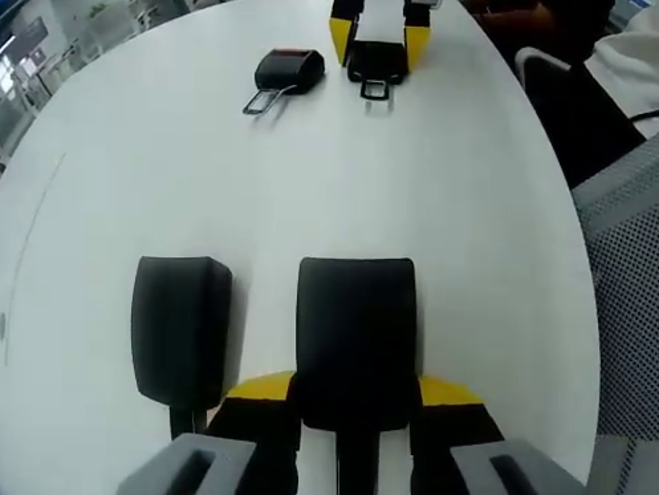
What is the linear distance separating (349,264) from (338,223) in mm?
50

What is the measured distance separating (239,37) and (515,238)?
354mm

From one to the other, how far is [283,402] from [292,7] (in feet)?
1.487

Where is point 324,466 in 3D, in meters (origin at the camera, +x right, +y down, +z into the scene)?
(-0.005, 0.103, 0.103)

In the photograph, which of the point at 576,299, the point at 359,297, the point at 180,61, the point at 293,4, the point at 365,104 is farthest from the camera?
the point at 293,4

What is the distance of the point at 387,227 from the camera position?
5.86 inches

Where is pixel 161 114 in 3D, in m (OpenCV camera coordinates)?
(-0.160, -0.121, 0.207)

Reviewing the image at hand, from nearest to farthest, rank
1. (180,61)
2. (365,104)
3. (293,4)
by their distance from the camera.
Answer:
(365,104), (180,61), (293,4)

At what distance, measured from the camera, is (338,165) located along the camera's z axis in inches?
6.58

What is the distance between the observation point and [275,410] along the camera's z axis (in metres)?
0.078

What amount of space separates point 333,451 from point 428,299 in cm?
8.9

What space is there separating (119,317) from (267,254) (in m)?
0.107

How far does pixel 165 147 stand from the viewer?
187 millimetres

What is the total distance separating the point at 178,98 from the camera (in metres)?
0.214

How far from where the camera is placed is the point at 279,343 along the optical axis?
0.128 metres

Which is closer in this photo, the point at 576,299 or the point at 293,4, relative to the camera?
the point at 576,299

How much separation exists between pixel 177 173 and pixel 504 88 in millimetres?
295

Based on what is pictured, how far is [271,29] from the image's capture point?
0.261m

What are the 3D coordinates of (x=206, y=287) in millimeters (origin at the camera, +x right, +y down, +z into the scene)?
(-56, 18, 117)

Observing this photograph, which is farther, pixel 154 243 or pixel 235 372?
pixel 154 243

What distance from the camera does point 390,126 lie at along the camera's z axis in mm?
179

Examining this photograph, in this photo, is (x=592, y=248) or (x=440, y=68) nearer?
(x=592, y=248)

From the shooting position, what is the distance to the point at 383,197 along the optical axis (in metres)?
0.156
